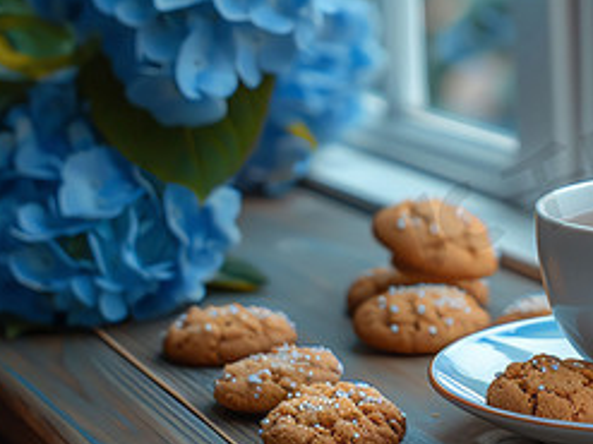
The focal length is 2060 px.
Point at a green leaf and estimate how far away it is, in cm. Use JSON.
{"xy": [176, 142], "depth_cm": 81.5}
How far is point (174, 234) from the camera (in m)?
0.83
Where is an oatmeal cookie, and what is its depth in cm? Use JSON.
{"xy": [334, 426], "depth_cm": 67.6}
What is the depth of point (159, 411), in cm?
72.9
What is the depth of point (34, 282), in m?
0.81
